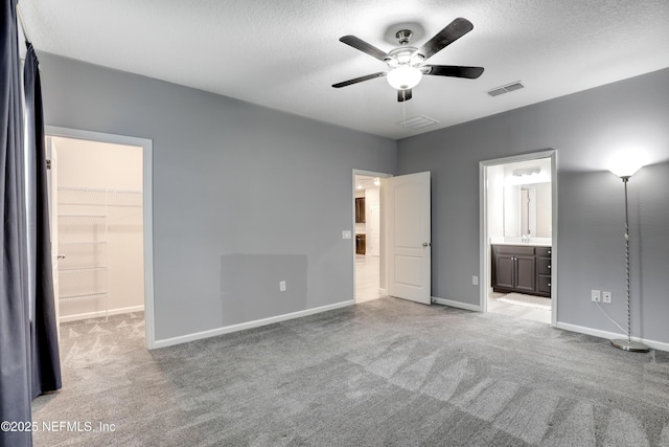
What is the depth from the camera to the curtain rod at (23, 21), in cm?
232.0
